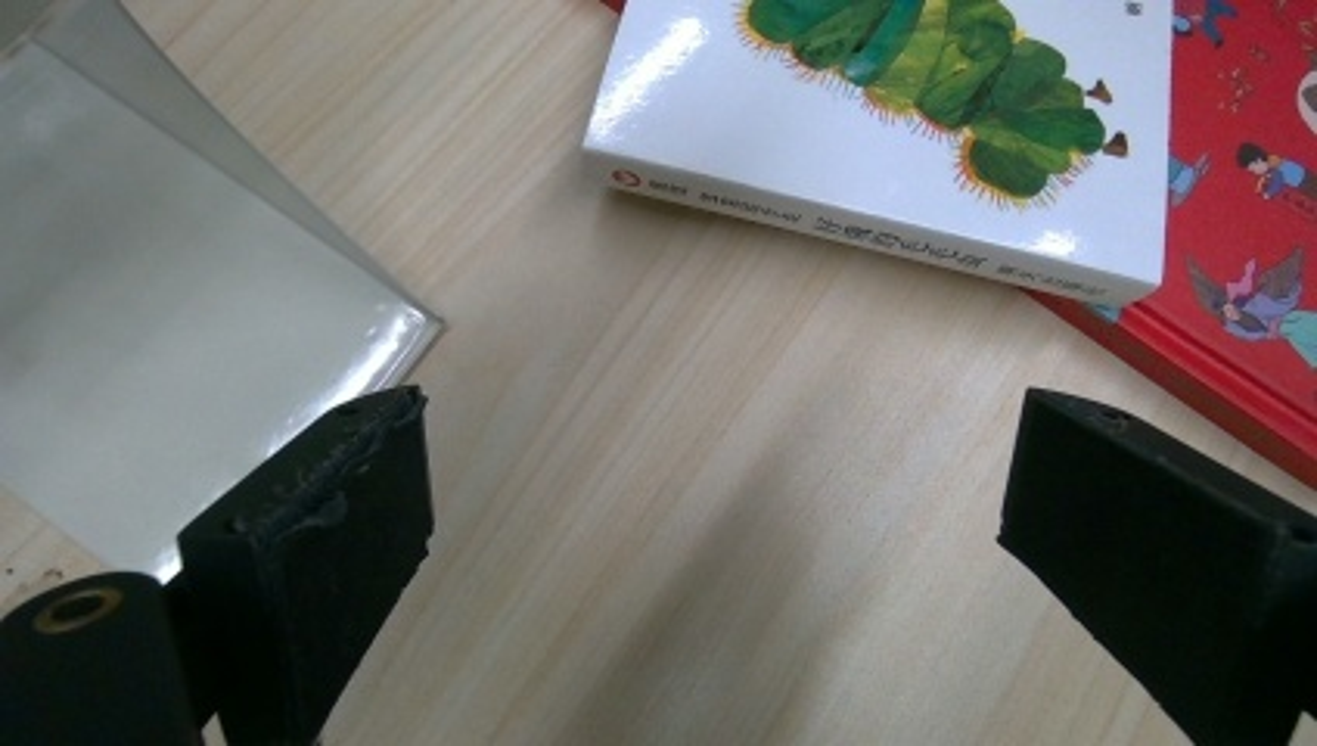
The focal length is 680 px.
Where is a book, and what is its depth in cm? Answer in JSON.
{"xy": [936, 132], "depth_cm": 15.0}
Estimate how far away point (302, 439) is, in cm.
7.2
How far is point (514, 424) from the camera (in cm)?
15.7
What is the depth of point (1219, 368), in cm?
15.5
